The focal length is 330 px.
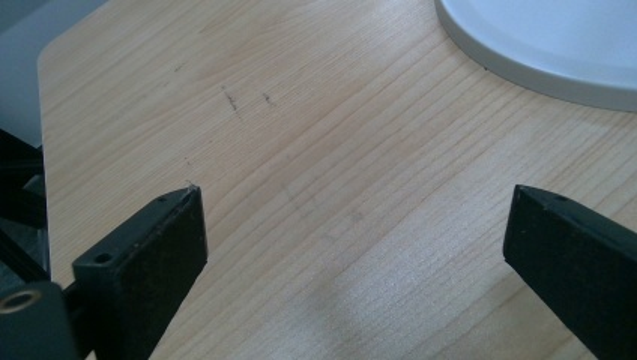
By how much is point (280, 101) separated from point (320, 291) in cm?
11.9

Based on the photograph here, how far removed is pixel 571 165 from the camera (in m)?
0.13

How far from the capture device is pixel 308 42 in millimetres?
222

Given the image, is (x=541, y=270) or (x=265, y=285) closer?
(x=541, y=270)

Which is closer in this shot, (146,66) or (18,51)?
(146,66)

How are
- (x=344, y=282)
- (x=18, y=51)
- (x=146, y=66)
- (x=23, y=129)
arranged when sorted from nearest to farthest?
(x=344, y=282)
(x=146, y=66)
(x=18, y=51)
(x=23, y=129)

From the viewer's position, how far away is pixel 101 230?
0.20m

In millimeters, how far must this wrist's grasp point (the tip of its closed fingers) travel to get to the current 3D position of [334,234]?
44

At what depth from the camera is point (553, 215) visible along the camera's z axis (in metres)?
0.07

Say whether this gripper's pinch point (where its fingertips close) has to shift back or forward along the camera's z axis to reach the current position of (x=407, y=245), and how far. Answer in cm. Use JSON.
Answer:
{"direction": "forward", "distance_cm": 2.7}

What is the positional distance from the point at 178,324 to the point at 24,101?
1482 mm

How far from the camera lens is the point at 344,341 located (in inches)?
5.19

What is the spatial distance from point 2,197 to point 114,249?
133.0cm

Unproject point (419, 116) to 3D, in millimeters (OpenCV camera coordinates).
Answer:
(52, -33, 168)

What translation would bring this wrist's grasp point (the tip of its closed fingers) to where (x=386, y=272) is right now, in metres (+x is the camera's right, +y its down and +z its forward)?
(0.019, 0.032, 0.025)

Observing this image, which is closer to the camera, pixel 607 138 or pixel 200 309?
pixel 607 138

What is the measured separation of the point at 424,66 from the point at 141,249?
168mm

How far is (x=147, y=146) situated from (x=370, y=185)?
0.16 m

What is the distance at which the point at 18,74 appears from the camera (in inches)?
44.36

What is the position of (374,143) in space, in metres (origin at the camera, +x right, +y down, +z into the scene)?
(0.029, -0.019, 0.169)

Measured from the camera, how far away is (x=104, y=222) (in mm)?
206

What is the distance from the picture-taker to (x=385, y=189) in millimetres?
155

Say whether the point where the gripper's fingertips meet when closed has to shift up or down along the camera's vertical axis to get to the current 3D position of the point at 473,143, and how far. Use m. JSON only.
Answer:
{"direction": "up", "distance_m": 0.025}

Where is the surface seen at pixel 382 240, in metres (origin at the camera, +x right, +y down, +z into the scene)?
(0.028, 0.027, 0.145)

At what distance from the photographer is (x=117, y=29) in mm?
330

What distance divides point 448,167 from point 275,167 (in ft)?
0.29

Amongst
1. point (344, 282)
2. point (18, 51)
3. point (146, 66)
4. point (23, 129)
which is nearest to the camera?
point (344, 282)
